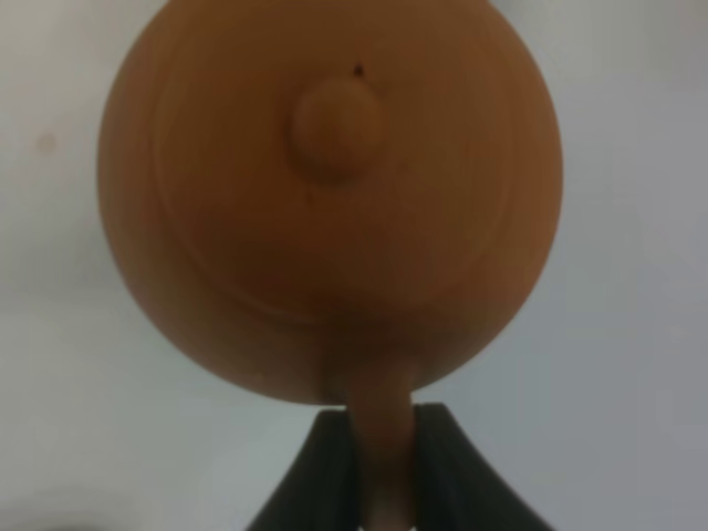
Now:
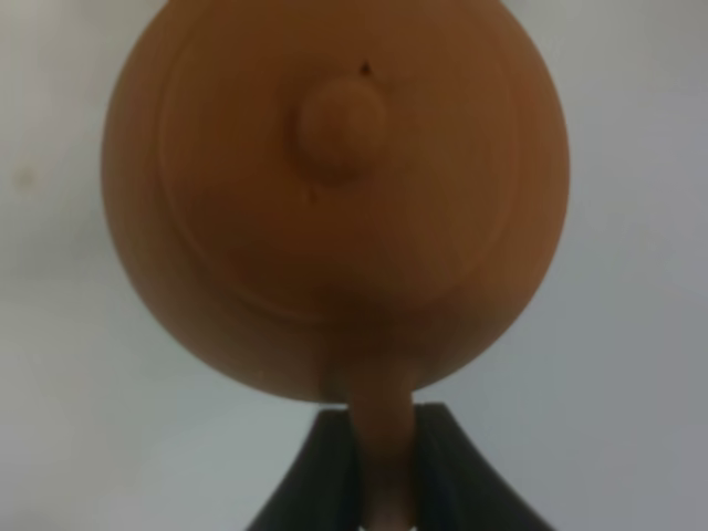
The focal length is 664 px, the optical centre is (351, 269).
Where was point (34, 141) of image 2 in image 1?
[50, 103]
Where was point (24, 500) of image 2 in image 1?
[76, 473]
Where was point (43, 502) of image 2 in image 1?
[95, 476]
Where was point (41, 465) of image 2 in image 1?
[89, 437]
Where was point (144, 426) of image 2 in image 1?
[190, 399]
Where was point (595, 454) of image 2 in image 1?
[660, 413]
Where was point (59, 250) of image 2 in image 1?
[86, 217]
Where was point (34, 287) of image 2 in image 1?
[65, 254]
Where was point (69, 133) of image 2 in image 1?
[83, 95]
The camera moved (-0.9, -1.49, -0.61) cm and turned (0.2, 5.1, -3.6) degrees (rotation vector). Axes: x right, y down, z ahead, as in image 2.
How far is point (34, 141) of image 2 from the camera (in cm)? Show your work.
Match in image 1: (50, 103)
Lens distortion: small
Corrected for the turn = (50, 103) rotated by (-0.2, -5.1, 3.6) degrees = (-12, 77)
Shift in y = 77 - 141 = -64 px
Pixels from centre = 77 - 269 = -192 px
Depth = (focal length × move down - pixels from centre × move ahead) / shift = (664 × (-1.49) - (-192) × (-0.61)) / (-64) = (-989.36 - 117.12) / (-64) = -1106.48 / (-64) = 17.3 cm
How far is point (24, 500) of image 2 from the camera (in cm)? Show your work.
Match in image 1: (76, 473)
Lens distortion: small
Corrected for the turn = (76, 473) rotated by (-0.2, -5.1, 3.6) degrees = (-10, 464)
Shift in y = 464 - 500 = -36 px
Pixels from centre = 464 - 269 = 195 px
Depth = (focal length × move down - pixels from centre × move ahead) / shift = (664 × (-1.49) - 195 × (-0.61)) / (-36) = (-989.36 - (-118.95)) / (-36) = -870.41 / (-36) = 24.2 cm
